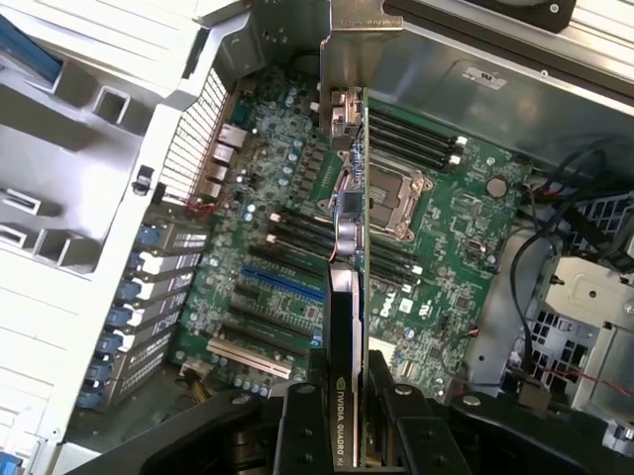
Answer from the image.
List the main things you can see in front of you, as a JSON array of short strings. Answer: ["graphics card", "green motherboard", "computer case", "memory slots", "expansion slots", "CPU socket", "cables", "black gripper"]
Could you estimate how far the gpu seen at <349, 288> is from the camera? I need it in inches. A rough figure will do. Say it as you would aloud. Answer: Six inches.
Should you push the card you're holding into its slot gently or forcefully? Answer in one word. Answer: Gently
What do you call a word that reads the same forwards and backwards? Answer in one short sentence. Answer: It's called a palindrome.
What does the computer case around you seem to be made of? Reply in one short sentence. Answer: It seems to be made mostly of metal.
